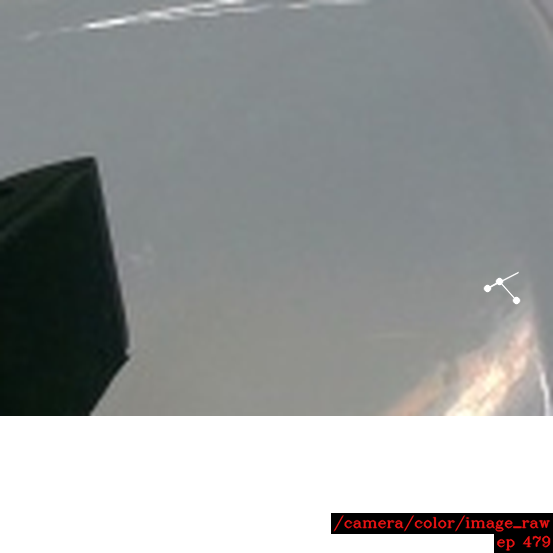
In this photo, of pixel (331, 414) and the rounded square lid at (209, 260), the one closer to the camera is pixel (331, 414).
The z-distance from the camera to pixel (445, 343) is 0.167 m.
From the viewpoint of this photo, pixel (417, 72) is 0.210 m away.
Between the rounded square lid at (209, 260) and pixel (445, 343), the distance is 0.054 m.
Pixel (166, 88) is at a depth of 0.220 m.
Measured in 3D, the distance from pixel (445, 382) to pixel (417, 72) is 0.083 m.
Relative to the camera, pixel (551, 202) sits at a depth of 0.181 m.
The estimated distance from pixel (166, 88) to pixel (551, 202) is 0.099 m.
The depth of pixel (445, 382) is 0.162 m.
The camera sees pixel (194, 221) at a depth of 0.195 m.
